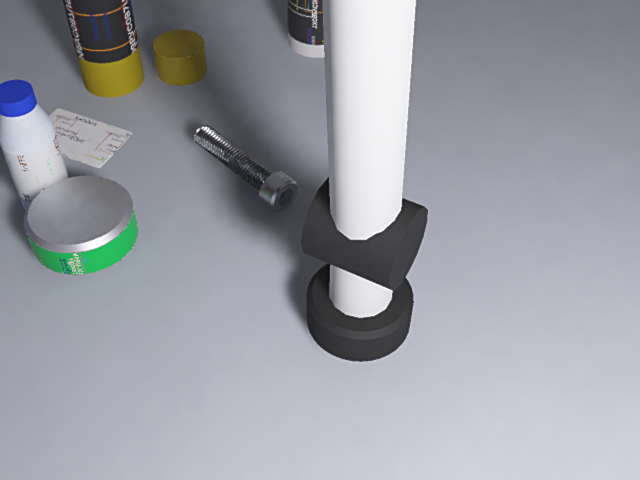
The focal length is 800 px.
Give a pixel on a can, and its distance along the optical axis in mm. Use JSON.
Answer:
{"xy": [81, 225], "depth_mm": 622}

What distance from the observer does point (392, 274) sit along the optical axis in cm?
50.7

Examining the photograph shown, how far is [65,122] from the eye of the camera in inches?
29.91

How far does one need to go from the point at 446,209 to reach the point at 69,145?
0.347m

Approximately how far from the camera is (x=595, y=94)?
2.623ft

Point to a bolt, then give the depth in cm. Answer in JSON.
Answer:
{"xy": [249, 170], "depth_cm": 68.6}

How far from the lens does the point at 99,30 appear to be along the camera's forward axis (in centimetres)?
73.2

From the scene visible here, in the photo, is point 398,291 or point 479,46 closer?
point 398,291

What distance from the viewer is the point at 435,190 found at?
2.309 feet

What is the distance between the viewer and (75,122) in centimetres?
76.0

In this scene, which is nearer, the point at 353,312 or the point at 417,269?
the point at 353,312

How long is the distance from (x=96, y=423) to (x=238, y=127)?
0.323 m

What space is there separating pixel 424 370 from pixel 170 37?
1.422 feet

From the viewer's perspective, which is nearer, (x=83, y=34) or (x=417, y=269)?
(x=417, y=269)

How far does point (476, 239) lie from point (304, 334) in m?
0.171

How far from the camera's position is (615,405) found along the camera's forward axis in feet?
1.835

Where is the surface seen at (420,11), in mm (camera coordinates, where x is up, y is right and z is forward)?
(256, 112, 899)

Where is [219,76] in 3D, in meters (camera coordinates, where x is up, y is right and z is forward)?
(0.165, -0.102, 0.813)

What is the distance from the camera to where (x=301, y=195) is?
2.289ft
